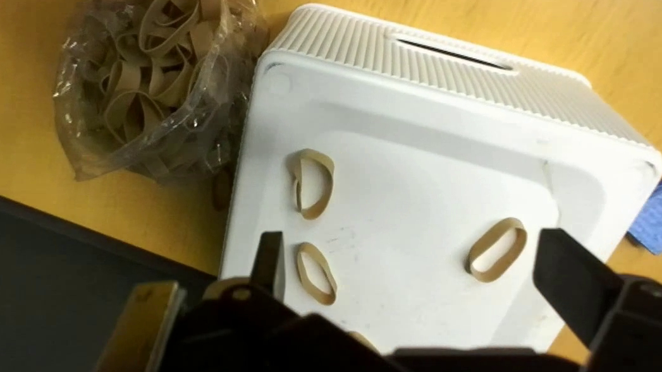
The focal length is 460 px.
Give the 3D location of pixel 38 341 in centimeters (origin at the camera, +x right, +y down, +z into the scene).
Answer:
(-42.0, 22.3, 65.9)

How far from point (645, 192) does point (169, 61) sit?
1.057ft

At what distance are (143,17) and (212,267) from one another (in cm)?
34.2

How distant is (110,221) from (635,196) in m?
0.537

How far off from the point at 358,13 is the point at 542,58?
0.168m

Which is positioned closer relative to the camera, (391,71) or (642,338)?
(642,338)

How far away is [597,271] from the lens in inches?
5.02

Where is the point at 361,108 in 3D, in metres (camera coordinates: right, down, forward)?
(0.020, -0.050, 0.300)

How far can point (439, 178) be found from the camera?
0.315m

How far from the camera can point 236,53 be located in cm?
32.0

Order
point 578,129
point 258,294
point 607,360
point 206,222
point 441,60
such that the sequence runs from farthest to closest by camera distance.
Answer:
point 206,222
point 441,60
point 578,129
point 258,294
point 607,360

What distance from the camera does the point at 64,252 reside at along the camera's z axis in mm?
595

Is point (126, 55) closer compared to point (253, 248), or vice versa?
point (126, 55)

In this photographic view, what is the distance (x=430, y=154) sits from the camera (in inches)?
12.12

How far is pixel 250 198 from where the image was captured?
1.116ft

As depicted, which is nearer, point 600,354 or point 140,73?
point 600,354

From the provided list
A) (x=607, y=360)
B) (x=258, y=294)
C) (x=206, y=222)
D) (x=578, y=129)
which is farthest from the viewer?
(x=206, y=222)

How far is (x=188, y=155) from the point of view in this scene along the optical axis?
13.63 inches

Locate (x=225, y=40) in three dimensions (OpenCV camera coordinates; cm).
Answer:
(-6.7, -9.3, 29.9)

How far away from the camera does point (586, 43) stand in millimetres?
405

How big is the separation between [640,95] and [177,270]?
0.542 meters

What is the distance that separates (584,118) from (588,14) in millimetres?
142

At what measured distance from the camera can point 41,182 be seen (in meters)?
0.552
